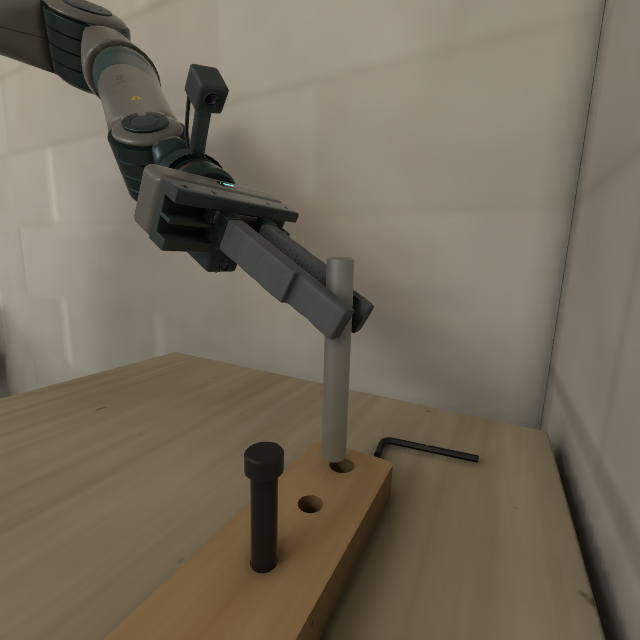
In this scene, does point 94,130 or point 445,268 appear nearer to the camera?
point 445,268

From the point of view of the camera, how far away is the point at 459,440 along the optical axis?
14.49 inches

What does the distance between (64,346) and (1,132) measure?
28.63 inches

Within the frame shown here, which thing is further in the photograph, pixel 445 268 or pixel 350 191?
pixel 350 191

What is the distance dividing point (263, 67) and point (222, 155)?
0.586ft

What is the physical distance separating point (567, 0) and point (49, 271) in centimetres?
137.9

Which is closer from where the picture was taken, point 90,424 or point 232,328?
point 90,424

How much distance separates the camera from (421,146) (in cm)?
53.4

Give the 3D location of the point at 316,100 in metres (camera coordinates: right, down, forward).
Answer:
(-0.006, -0.387, 0.603)

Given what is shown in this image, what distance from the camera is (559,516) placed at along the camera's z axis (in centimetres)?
26.0

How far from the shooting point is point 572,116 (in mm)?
445

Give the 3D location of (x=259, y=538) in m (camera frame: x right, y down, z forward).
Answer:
(-0.031, 0.110, 0.172)

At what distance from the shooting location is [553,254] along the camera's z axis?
0.475 metres

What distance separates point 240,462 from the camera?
1.039 feet

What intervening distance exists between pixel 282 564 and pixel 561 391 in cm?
37.8

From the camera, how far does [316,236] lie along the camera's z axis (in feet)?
2.101

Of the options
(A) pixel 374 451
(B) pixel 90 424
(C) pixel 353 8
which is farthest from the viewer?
(C) pixel 353 8

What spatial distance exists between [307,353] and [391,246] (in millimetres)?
264

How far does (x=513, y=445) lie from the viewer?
0.361m

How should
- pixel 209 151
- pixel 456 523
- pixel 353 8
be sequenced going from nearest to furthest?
1. pixel 456 523
2. pixel 353 8
3. pixel 209 151

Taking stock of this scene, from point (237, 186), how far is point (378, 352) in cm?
40.1

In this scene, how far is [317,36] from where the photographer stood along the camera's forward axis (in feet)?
1.923

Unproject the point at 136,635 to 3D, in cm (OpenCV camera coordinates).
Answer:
(-7.8, 13.4, 14.5)
